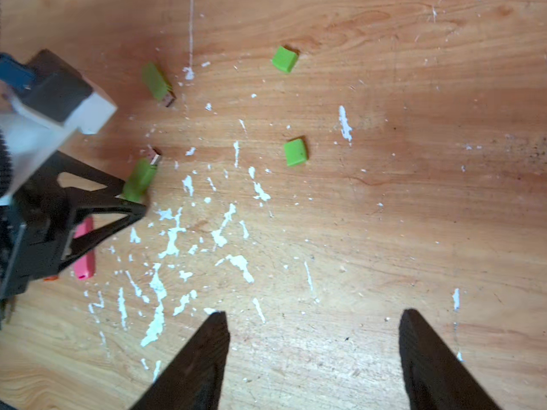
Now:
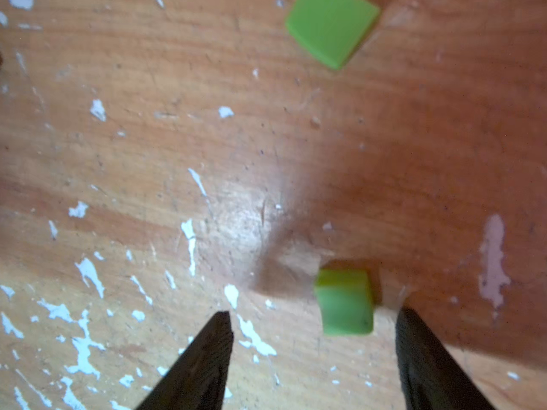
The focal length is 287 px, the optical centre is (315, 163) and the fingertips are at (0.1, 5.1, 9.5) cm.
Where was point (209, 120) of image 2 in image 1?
[248, 99]
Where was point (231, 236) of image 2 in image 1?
[253, 143]
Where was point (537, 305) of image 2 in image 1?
[362, 135]
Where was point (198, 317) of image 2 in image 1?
[235, 189]
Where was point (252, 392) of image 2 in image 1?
[259, 228]
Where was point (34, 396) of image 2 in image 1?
[131, 291]
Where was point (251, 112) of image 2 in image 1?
[262, 93]
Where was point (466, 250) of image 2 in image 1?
[335, 121]
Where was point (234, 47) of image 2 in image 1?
[257, 75]
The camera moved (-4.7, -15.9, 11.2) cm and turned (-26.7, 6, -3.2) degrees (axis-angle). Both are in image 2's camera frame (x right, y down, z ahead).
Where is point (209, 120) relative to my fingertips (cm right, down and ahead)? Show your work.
Match in image 1: (248, 99)
Lens distortion: small
Corrected for the turn = (248, 99) rotated by (26.7, -6, 3.2) degrees = (201, -84)
Disparity in y = -84 - 120 = -204 px
Pixels from centre = -84 - 163 = -247 px
Depth = (focal length × move down - pixels from centre × move ahead) / disparity = (287 × (-15.9) - (-247) × 11.2) / (-204) = (-4563.3 - (-2766.4)) / (-204) = -1796.9 / (-204) = 8.8 cm
Right of the camera = (x - centre x) × depth / focal length = (209 - 315) × 8.8 / 287 = -3.3 cm
Down from the camera = (y - centre y) × depth / focal length = (120 - 163) × 8.8 / 287 = -1.3 cm
From the fingertips = (right, down, depth) - fingertips = (-3.3, -1.3, 8.8) - (0.1, 5.1, 9.5) = (-3.4, -6.4, -0.7) cm
If I closed now, would that point be between the fingertips? no
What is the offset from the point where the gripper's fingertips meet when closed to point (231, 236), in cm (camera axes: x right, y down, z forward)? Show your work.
Match in image 1: (253, 143)
Lens distortion: small
Corrected for the turn = (253, 143) rotated by (26.7, -6, 3.2) degrees = (213, -16)
Disparity in y = -16 - 236 = -252 px
Pixels from centre = -16 - 163 = -179 px
Depth = (focal length × move down - pixels from centre × move ahead) / disparity = (287 × (-15.9) - (-179) × 11.2) / (-252) = (-4563.3 - (-2004.8)) / (-252) = -2558.5 / (-252) = 10.2 cm
Right of the camera ≈ -3.0 cm
Down from the camera ≈ 2.4 cm
From the fingertips = (right, down, depth) - fingertips = (-3.0, 2.4, 10.2) - (0.1, 5.1, 9.5) = (-3.1, -2.7, 0.7) cm
If I closed now, would that point be between the fingertips? no
